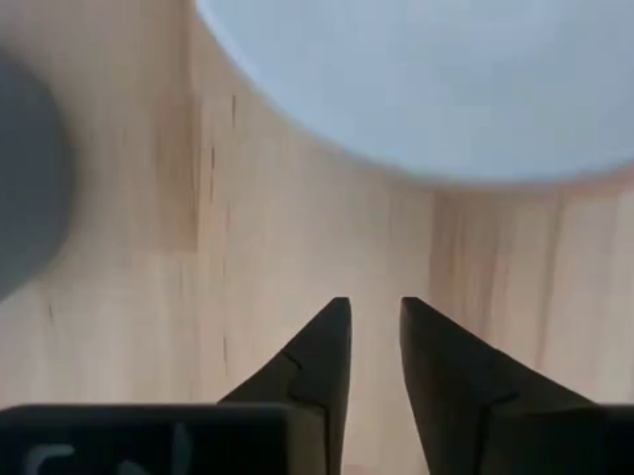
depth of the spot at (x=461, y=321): 19.0 cm.
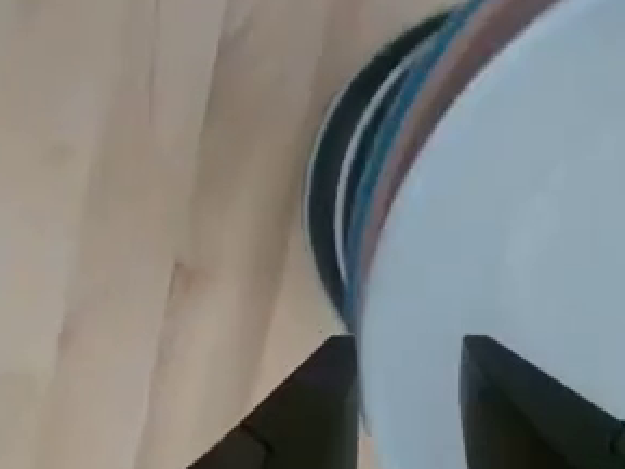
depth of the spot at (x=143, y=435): 35.4 cm.
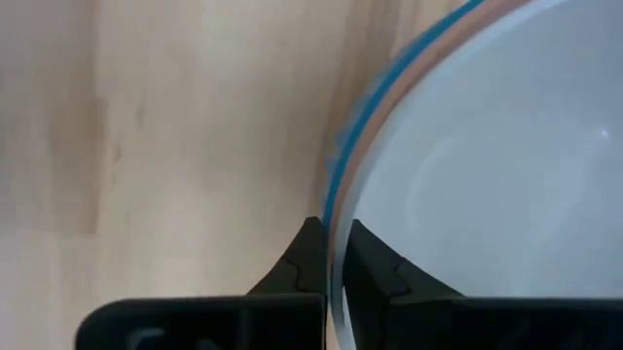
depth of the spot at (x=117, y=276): 17.5 cm.
